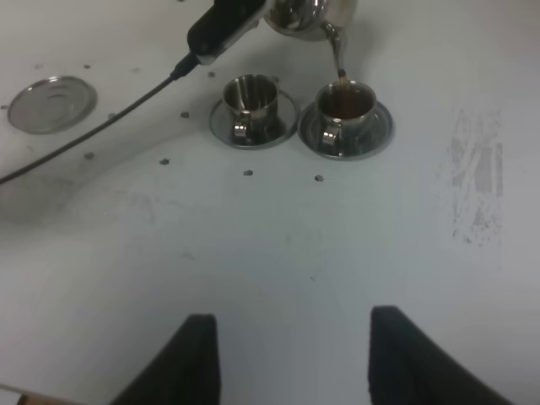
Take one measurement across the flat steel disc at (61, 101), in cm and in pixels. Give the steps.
Physical size ~ 9.6 cm
Endpoints: (11, 124), (92, 87)
Apparent size = sqrt((92 - 11)**2 + (124 - 87)**2) = 89 px
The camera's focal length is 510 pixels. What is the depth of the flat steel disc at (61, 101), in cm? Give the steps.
Distance from the camera = focal length * physical size / apparent size = 510 * 9.6 / 89 = 55.0 cm
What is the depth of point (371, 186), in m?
0.472
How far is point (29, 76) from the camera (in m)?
0.632
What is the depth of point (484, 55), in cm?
58.4
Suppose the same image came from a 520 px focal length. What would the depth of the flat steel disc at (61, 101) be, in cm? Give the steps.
Distance from the camera = focal length * physical size / apparent size = 520 * 9.6 / 89 = 56.1 cm
